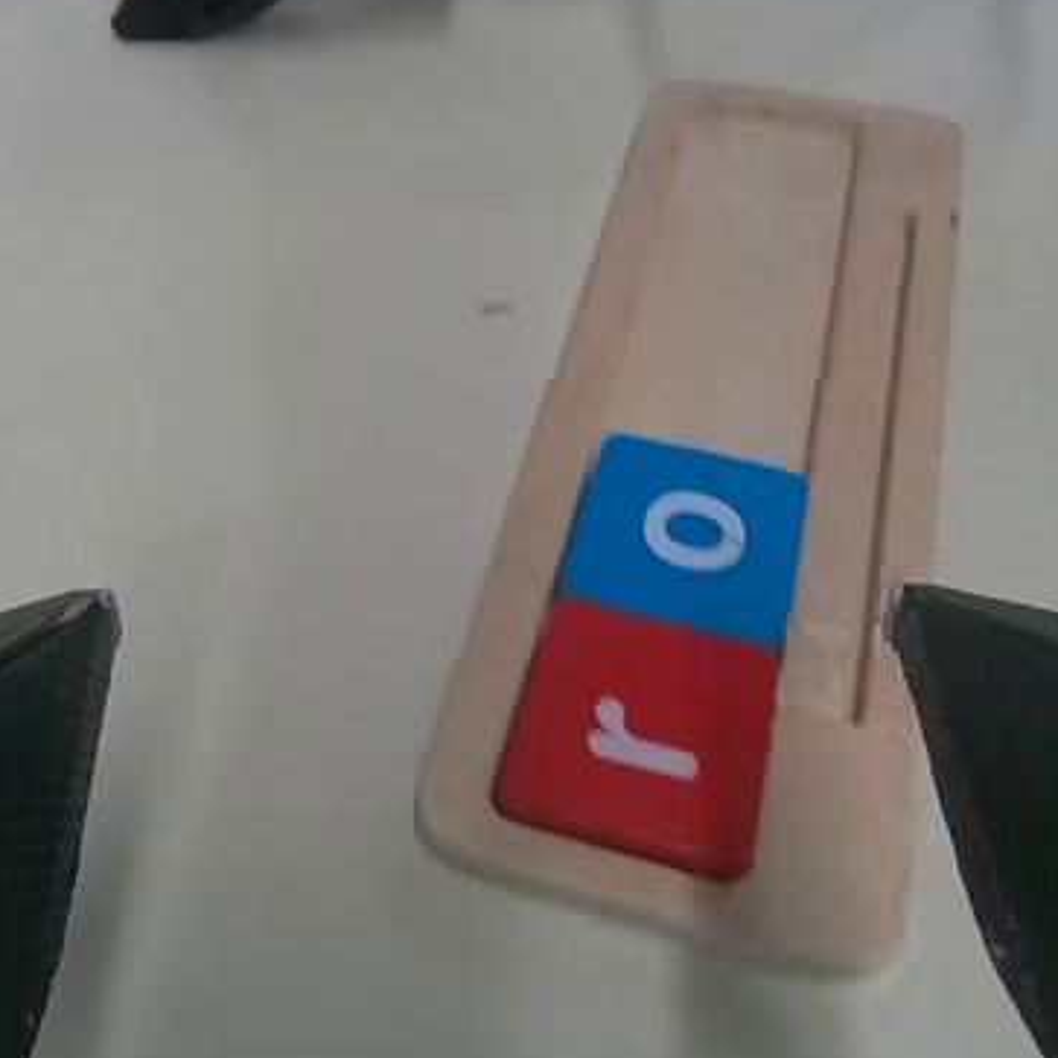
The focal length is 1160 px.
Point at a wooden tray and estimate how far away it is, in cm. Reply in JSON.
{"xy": [767, 298], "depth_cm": 18.8}
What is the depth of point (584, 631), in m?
0.146
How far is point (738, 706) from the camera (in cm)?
13.9
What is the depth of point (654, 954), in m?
0.132
